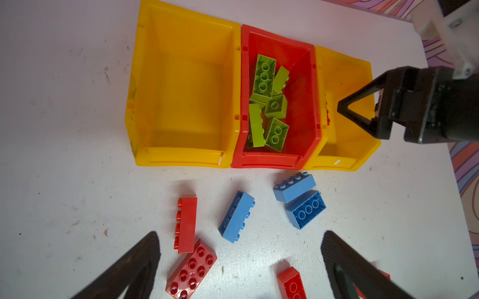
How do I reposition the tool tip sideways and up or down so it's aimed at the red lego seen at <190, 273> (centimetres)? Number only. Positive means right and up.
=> [-6.6, -15.3]
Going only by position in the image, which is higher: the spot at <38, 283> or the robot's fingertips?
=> the robot's fingertips
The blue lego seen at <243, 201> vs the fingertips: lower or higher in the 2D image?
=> higher
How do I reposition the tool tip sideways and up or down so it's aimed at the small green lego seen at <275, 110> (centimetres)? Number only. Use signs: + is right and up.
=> [6.2, 1.1]
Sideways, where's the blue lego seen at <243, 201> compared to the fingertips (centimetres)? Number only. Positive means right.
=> 0.6
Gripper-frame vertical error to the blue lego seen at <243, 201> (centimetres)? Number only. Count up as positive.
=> -8.8
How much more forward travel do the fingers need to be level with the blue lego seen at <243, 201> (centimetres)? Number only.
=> 12.2
